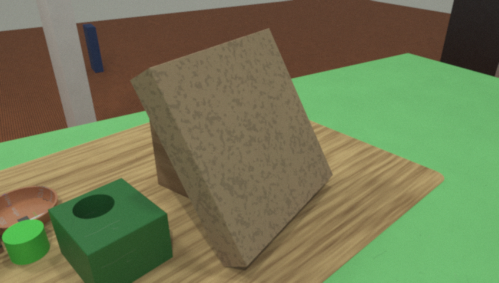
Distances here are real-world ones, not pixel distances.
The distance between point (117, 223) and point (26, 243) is 3.1 inches.
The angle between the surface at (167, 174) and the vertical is 0 deg.
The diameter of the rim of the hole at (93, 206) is 1.2 inches.
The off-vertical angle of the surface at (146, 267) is 0 deg.
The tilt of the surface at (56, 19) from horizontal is 90 deg.
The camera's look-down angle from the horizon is 28 deg.
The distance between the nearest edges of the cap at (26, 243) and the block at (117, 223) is 0.4 inches.
